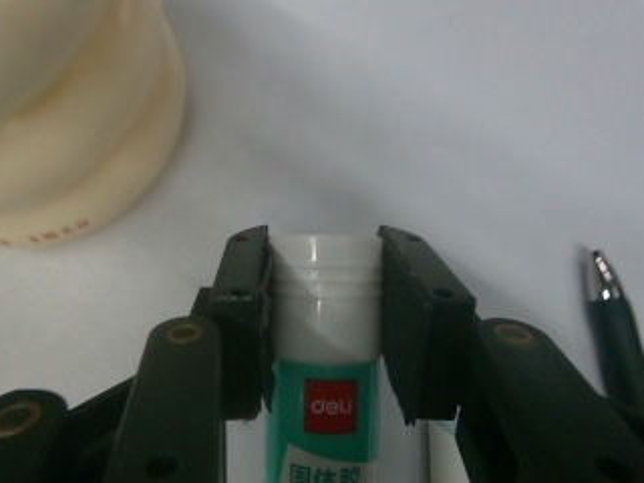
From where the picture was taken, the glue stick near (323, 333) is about 0.090 meters away.
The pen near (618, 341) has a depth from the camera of 0.147 meters.
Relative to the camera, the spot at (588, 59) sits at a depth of 0.178 meters.
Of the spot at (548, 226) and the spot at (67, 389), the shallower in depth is the spot at (67, 389).
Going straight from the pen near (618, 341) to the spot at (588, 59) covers 0.106 meters.
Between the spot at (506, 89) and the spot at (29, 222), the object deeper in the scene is the spot at (506, 89).
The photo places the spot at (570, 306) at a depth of 0.155 meters.
